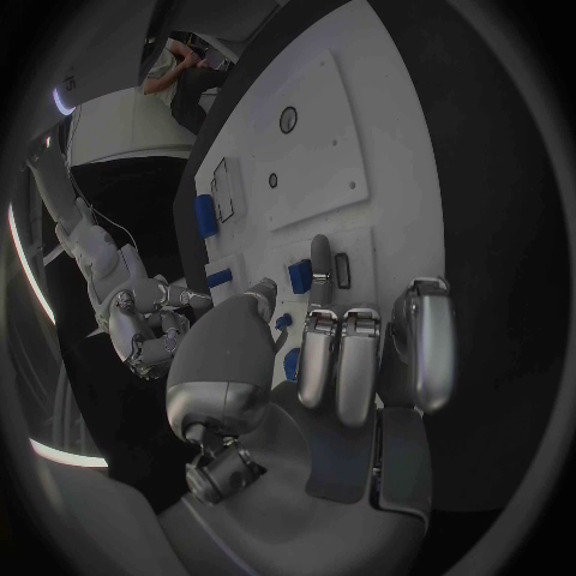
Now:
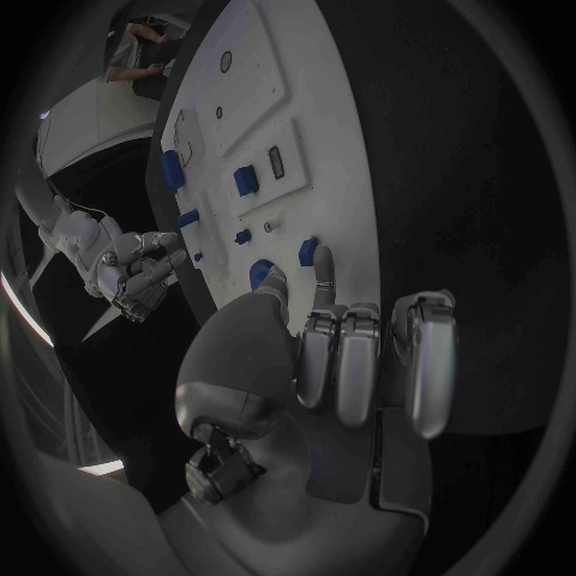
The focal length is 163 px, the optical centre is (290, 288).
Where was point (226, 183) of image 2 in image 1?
[272, 262]
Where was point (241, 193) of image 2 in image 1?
[296, 293]
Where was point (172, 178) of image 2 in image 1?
[205, 225]
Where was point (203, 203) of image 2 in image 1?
[238, 266]
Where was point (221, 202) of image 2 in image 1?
[261, 275]
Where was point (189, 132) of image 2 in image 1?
[231, 187]
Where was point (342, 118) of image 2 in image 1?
[426, 248]
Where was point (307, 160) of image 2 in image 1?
[378, 279]
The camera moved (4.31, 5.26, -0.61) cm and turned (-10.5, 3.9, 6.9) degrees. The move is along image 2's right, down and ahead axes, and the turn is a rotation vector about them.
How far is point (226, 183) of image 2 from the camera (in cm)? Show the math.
In image 1: (272, 262)
Lens distortion: too large to triangulate
Depth by eye ~ 17.8 cm
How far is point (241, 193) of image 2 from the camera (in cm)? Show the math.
In image 1: (296, 293)
Lens distortion: too large to triangulate
Depth by eye ~ 14.9 cm
